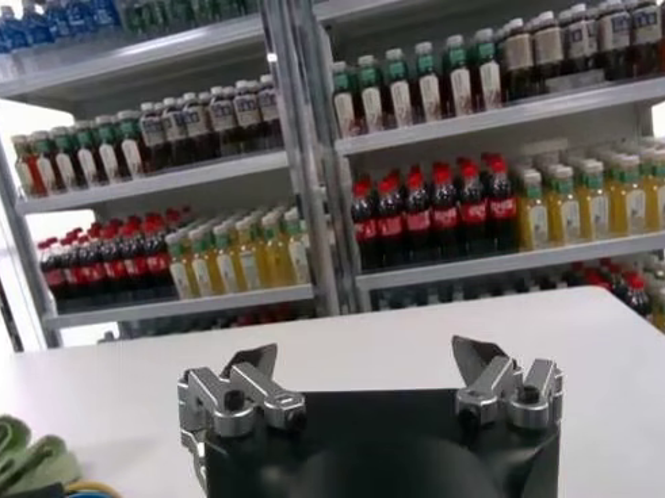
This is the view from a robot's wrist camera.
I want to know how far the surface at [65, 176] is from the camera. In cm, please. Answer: 136 cm.
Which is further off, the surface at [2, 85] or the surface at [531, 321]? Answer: The surface at [2, 85].
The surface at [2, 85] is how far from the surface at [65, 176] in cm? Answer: 33 cm.
